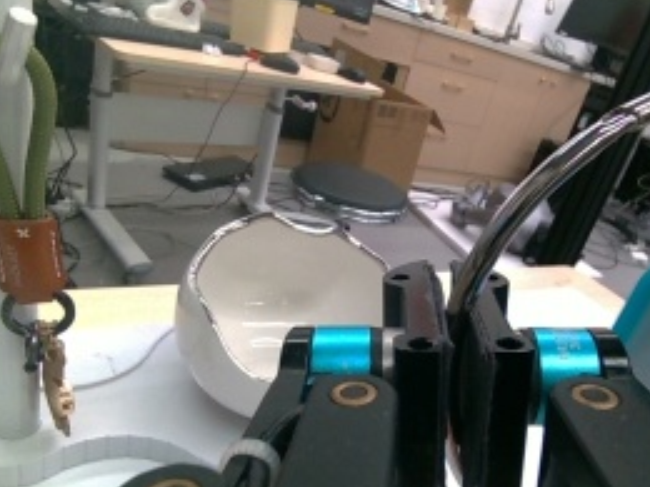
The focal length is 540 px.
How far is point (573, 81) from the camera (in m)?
3.344
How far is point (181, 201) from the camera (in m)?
2.091
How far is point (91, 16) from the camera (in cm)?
132.8
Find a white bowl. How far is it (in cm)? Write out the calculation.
Position in the image: (283, 273)
Edge pixels: (185, 356), (352, 240)
Apparent size = sqrt((352 - 185)**2 + (356 - 240)**2) = 203 px
True size ~ 12.5 cm
Distance from the camera = focal length * true size / apparent size = 540 * 12.5 / 203 = 33.3 cm
